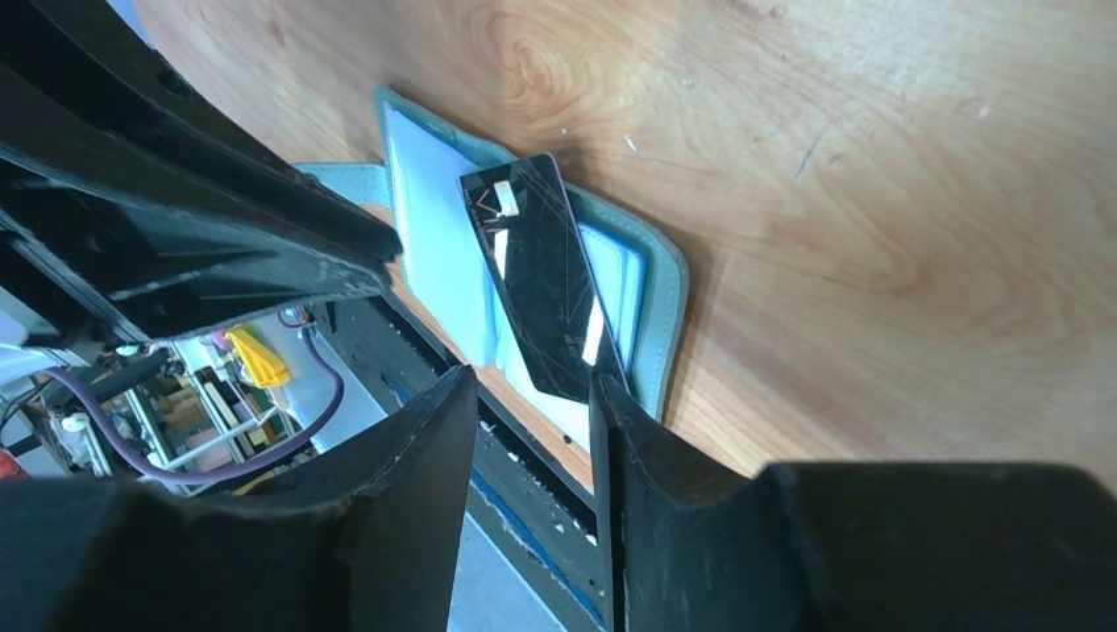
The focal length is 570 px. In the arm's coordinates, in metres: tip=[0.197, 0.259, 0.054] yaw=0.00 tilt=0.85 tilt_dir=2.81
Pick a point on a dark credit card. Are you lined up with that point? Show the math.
Dark credit card: pixel (518, 204)
Spot straight below the gripper: (614, 329)
Error right in the picture ≈ -0.039 m
Error up in the picture ≈ 0.028 m
Picture right, in the arm's axes = (cos(yaw), sin(yaw)) = (cos(0.00), sin(0.00)) = (1.000, 0.000)
Picture up, in the arm's axes = (-sin(yaw), cos(yaw)) = (0.000, 1.000)
Move = error right * picture right + error up * picture up = -0.039 * (1.000, 0.000) + 0.028 * (0.000, 1.000) = (-0.039, 0.028) m
Target = tip + move = (0.197, 0.259) + (-0.039, 0.028) = (0.158, 0.287) m
Length of the move = sqrt((-0.039)^2 + 0.028^2) = 0.048 m
Lined up (within 0.02 m)? 0.048 >= 0.02, so no
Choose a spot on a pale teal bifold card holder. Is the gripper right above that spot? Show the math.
Pale teal bifold card holder: pixel (432, 152)
Spot straight below the gripper: (614, 329)
Error right in the picture ≈ -0.096 m
Error up in the picture ≈ 0.028 m
Picture right, in the arm's axes = (cos(yaw), sin(yaw)) = (cos(0.00), sin(0.00)) = (1.000, 0.000)
Picture up, in the arm's axes = (-sin(yaw), cos(yaw)) = (0.000, 1.000)
Move = error right * picture right + error up * picture up = -0.096 * (1.000, 0.000) + 0.028 * (0.000, 1.000) = (-0.096, 0.028) m
Target = tip + move = (0.197, 0.259) + (-0.096, 0.028) = (0.101, 0.287) m
Length of the move = sqrt((-0.096)^2 + 0.028^2) = 0.100 m
Lined up (within 0.02 m)? 0.100 >= 0.02, so no
